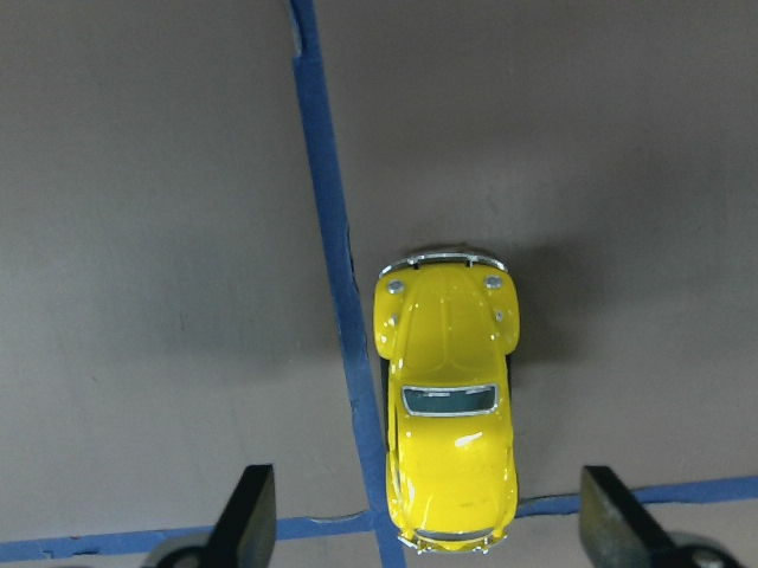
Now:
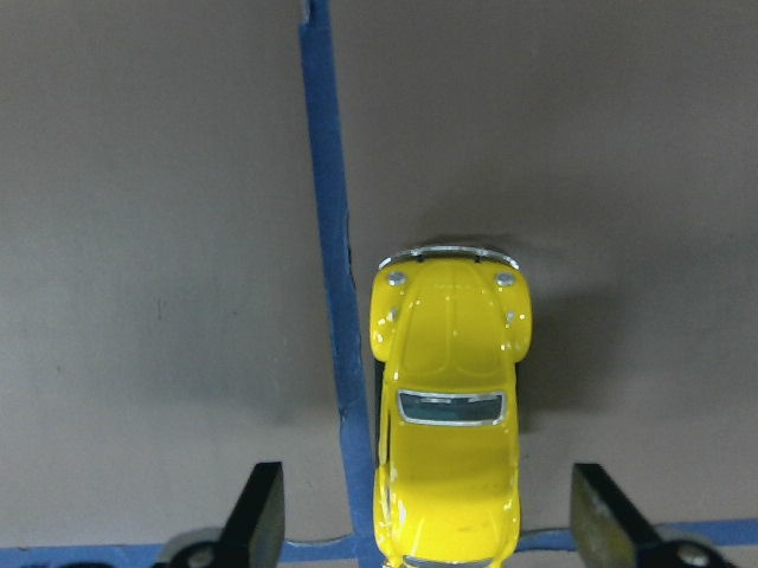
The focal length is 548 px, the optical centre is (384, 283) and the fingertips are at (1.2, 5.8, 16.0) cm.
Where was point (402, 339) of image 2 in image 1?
[403, 340]
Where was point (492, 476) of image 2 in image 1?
[489, 458]
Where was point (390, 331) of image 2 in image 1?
[392, 333]
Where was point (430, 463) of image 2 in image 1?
[433, 449]
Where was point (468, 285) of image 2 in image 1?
[460, 289]
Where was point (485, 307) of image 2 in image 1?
[475, 307]
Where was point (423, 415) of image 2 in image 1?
[425, 408]
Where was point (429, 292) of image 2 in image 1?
[425, 298]
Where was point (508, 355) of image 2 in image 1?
[499, 347]
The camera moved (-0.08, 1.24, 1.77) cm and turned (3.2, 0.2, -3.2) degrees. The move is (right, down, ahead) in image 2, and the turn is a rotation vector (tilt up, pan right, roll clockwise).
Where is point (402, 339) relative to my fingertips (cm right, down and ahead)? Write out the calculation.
Match in image 1: (403, 340)
Lens distortion: small
Corrected for the turn = (403, 340) rotated by (-3.2, -0.2, 3.2) degrees = (397, 372)
Disparity in y = 372 - 339 = 33 px
Pixels from centre = 372 - 283 = 89 px
Depth = (focal length · move down - pixels from centre · move ahead) / disparity = (548 · 1.24 - 89 · 1.77) / 33 = (679.52 - 157.53) / 33 = 521.99 / 33 = 15.8 cm
Right of the camera = (x - centre x) · depth / focal length = (402 - 384) · 15.8 / 548 = 0.5 cm
Down from the camera = (y - centre y) · depth / focal length = (339 - 283) · 15.8 / 548 = 1.6 cm
Offset = (right, down, depth) - fingertips = (0.5, 1.6, 15.8) - (1.2, 5.8, 16.0) = (-0.7, -4.2, -0.2) cm
Would closing now pinch that exact spot? no
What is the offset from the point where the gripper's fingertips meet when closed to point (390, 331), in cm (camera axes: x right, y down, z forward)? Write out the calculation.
Match in image 1: (392, 333)
Lens distortion: small
Corrected for the turn = (392, 333) rotated by (-3.2, -0.2, 3.2) degrees = (386, 364)
Disparity in y = 364 - 331 = 33 px
Pixels from centre = 364 - 283 = 81 px
Depth = (focal length · move down - pixels from centre · move ahead) / disparity = (548 · 1.24 - 81 · 1.77) / 33 = (679.52 - 143.37) / 33 = 536.15 / 33 = 16.2 cm
Right of the camera = (x - centre x) · depth / focal length = (390 - 384) · 16.2 / 548 = 0.2 cm
Down from the camera = (y - centre y) · depth / focal length = (331 - 283) · 16.2 / 548 = 1.4 cm
Offset = (right, down, depth) - fingertips = (0.2, 1.4, 16.2) - (1.2, 5.8, 16.0) = (-1.0, -4.4, 0.2) cm
Would closing now pinch that exact spot? no
